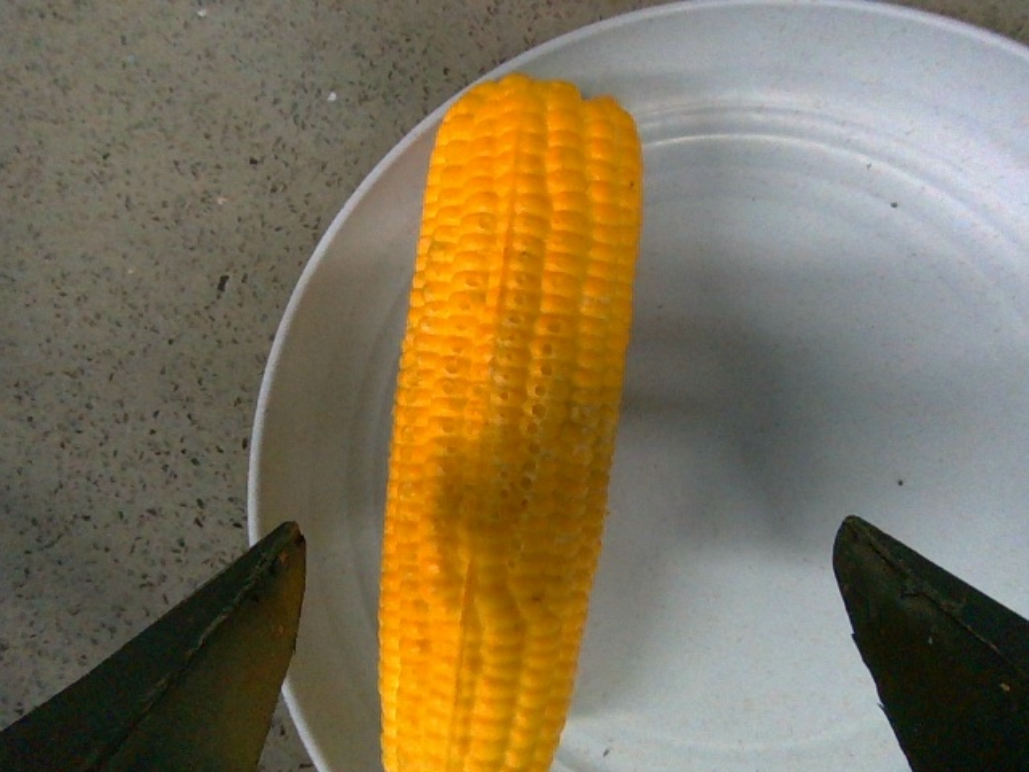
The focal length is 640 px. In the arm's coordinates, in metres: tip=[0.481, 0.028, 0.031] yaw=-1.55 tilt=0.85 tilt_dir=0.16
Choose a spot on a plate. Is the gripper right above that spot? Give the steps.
Plate: pixel (827, 370)
Going straight down, the gripper lands at: (573, 548)
Offset right in the picture: about 0.061 m
Offset up in the picture: about 0.045 m
Picture right, in the arm's axes = (cos(yaw), sin(yaw)) = (cos(-1.55), sin(-1.55)) = (0.021, -1.000)
Picture up, in the arm's axes = (-sin(yaw), cos(yaw)) = (1.000, 0.021)
Move = offset right * picture right + offset up * picture up = 0.061 * (0.021, -1.000) + 0.045 * (1.000, 0.021) = (0.046, -0.060) m
Target = tip + move = (0.481, 0.028) + (0.046, -0.060) = (0.527, -0.032) m
Distance to move = sqrt(0.046^2 + (-0.060)^2) = 0.076 m
Lined up (within 0.02 m)? 0.076 >= 0.02, so no
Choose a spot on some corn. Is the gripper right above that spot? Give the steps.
Corn: pixel (512, 354)
Going straight down, the gripper lands at: (573, 548)
Offset right in the picture: about -0.010 m
Offset up in the picture: about 0.035 m
Picture right, in the arm's axes = (cos(yaw), sin(yaw)) = (cos(-1.55), sin(-1.55)) = (0.021, -1.000)
Picture up, in the arm's axes = (-sin(yaw), cos(yaw)) = (1.000, 0.021)
Move = offset right * picture right + offset up * picture up = -0.010 * (0.021, -1.000) + 0.035 * (1.000, 0.021) = (0.035, 0.011) m
Target = tip + move = (0.481, 0.028) + (0.035, 0.011) = (0.516, 0.039) m
Distance to move = sqrt(0.035^2 + 0.011^2) = 0.037 m
Lined up (within 0.02 m)? 0.037 >= 0.02, so no
